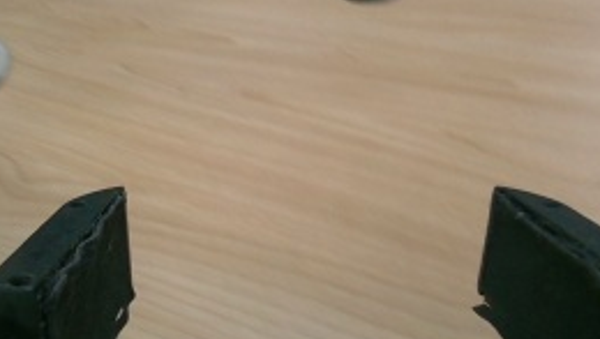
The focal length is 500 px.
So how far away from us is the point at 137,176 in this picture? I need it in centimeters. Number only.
24.1

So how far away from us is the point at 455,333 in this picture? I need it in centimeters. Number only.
17.6

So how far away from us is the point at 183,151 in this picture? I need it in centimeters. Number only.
25.3

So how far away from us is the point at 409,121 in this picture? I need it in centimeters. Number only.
26.4

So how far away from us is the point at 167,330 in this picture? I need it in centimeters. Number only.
17.8

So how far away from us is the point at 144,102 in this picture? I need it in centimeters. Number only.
28.8

